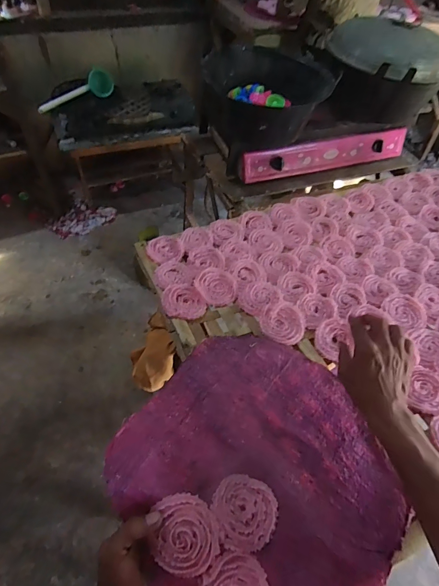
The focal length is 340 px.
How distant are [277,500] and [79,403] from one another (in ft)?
3.802

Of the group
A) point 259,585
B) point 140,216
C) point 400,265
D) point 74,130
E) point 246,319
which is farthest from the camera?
point 140,216

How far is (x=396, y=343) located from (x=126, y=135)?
5.381 ft

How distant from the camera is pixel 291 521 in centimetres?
38.4

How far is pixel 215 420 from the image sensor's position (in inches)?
18.05

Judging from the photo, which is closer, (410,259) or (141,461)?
(141,461)

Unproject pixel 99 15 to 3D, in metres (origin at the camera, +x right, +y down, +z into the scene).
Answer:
(-0.582, -1.339, 1.664)

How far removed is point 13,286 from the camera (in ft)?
5.504

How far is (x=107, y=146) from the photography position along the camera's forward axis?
1.649 m

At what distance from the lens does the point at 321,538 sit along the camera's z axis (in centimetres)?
37.6

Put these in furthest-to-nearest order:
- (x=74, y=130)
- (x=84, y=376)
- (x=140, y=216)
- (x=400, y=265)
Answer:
(x=140, y=216) → (x=74, y=130) → (x=84, y=376) → (x=400, y=265)

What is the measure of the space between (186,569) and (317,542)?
146mm

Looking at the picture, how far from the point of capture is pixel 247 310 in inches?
23.32

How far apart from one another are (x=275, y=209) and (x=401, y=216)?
27.8 cm

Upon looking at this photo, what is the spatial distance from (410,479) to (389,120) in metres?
1.184

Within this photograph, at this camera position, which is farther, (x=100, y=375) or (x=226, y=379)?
(x=100, y=375)

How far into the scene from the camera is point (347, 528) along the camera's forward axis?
1.265ft

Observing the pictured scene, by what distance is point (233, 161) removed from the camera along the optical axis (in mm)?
1133

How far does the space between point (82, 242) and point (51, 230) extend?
0.619 ft

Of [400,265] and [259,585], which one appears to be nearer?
[259,585]

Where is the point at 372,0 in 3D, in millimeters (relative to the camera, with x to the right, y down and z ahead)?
(584, -1116, 1331)

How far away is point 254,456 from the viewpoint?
427mm

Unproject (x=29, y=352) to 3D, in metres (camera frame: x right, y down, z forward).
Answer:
(-0.831, 0.260, 1.469)
